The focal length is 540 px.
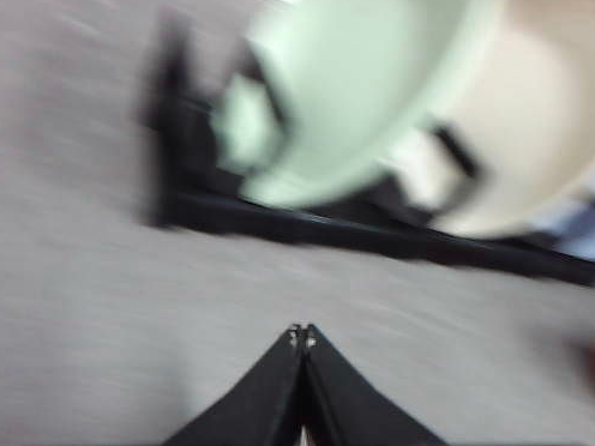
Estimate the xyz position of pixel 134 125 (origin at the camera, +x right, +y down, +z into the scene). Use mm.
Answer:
(-107, -64, 361)

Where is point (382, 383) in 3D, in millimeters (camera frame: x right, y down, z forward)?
(43, 81, 273)

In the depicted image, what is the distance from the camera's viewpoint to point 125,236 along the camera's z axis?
28.0 centimetres

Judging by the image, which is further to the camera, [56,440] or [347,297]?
[347,297]

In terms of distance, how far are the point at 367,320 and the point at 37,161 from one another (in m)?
0.200

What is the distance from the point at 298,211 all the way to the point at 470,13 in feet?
0.448

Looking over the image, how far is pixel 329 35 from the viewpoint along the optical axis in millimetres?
357

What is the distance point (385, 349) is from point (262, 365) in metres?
0.196

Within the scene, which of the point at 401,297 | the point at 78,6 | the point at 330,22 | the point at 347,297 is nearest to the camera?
the point at 347,297

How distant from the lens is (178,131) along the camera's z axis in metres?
0.248

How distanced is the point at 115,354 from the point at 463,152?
0.793 ft

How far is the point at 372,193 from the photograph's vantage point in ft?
1.260

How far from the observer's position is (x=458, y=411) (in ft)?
0.919

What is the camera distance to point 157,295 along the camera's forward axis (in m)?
0.259

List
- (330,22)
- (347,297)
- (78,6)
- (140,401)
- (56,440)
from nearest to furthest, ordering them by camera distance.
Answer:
1. (56,440)
2. (140,401)
3. (347,297)
4. (330,22)
5. (78,6)

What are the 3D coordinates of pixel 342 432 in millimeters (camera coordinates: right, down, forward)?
(7, 32, 82)

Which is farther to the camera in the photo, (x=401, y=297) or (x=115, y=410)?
(x=401, y=297)

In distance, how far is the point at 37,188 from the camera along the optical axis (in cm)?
28.1

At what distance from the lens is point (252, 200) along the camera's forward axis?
30.5 centimetres

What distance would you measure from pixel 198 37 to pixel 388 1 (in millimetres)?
244

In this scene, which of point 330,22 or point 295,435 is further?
point 330,22

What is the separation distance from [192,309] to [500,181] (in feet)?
0.726

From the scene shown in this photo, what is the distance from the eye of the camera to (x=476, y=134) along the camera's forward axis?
15.38 inches
